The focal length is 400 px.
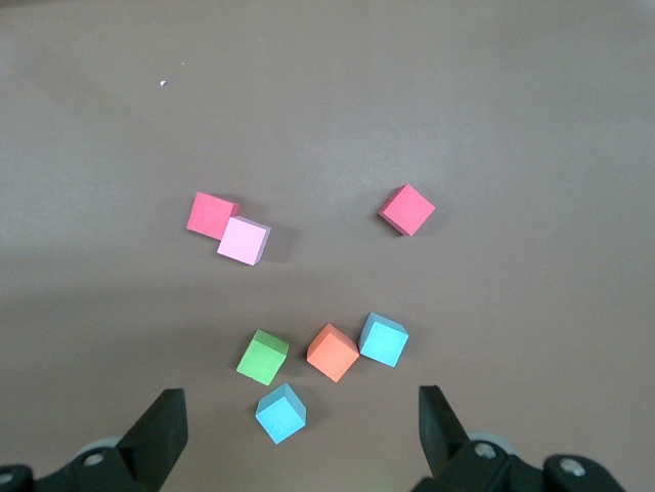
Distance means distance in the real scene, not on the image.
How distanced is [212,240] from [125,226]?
5.83 inches

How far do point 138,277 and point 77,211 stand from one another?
0.489 feet

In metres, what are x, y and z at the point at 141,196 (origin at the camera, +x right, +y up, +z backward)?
(-0.316, 0.086, -0.661)

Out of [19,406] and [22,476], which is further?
[19,406]

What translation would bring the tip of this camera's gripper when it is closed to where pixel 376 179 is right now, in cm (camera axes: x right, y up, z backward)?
(8.8, 17.3, -50.2)

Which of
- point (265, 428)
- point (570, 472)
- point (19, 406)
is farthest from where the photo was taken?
point (19, 406)

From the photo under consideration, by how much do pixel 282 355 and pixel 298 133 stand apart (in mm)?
362

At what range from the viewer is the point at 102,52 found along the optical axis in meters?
0.64

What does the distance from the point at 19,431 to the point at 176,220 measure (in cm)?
46.8

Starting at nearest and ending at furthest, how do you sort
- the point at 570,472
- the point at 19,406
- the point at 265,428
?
the point at 570,472, the point at 265,428, the point at 19,406

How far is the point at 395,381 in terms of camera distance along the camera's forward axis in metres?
0.70

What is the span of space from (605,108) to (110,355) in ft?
3.10

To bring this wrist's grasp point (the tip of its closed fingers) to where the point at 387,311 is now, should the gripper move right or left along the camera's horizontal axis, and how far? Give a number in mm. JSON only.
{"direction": "right", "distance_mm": 110}

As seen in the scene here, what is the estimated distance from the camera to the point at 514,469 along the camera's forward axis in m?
0.10

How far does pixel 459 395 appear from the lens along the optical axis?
703 millimetres

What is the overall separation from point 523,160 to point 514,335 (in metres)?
0.30

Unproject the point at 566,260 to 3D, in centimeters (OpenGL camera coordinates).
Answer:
(41.1, -2.3, -68.4)

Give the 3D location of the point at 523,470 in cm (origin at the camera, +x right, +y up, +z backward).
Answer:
(5.1, -5.9, -10.3)

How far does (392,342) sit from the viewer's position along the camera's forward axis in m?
0.63

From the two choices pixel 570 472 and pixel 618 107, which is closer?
pixel 570 472

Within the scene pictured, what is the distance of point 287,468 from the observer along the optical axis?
712 millimetres

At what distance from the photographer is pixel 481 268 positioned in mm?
683

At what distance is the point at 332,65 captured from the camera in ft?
2.12

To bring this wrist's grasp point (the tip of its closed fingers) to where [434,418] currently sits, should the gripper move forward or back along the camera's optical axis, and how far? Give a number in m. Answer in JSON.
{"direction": "back", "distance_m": 0.038}

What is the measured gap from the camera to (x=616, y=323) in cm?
69.6

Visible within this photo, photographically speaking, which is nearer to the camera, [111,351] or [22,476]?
[22,476]

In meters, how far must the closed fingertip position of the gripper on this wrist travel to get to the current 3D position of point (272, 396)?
0.55
